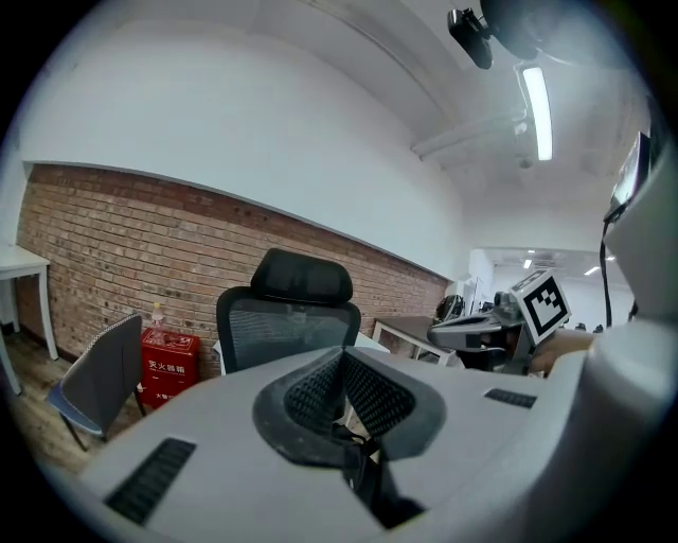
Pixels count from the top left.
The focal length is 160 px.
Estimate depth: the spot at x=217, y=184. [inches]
Estimated at 26.5 inches.
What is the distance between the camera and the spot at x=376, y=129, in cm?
I'd estimate 120.2 centimeters.
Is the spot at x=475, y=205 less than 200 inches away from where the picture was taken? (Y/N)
Y
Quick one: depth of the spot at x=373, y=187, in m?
Roughly 1.243 meters from the viewpoint.
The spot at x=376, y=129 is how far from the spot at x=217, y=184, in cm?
Somewhere around 142.8 centimeters.
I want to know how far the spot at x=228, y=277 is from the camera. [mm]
The camera is 861 millimeters from the spot at x=228, y=277.
